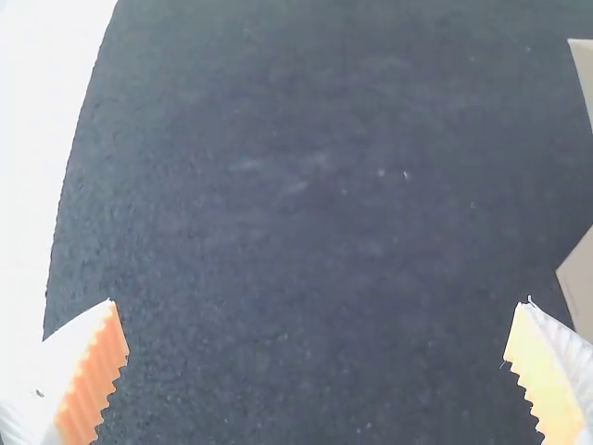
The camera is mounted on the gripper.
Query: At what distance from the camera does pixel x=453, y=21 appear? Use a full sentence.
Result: From the lens, pixel x=453, y=21 is about 20.4 inches away.
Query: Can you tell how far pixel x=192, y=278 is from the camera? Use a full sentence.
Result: Pixel x=192, y=278 sits 14.7 inches from the camera.
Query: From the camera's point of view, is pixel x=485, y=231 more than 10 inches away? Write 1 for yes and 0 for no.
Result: 1
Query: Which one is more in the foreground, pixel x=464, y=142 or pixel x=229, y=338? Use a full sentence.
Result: Comparing pixel x=464, y=142 and pixel x=229, y=338, the smaller distance from the camera belongs to pixel x=229, y=338.
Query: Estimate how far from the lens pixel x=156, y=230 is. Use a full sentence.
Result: From where the picture was taken, pixel x=156, y=230 is about 15.5 inches away.
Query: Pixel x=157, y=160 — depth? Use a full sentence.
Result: From the lens, pixel x=157, y=160 is about 16.8 inches away.
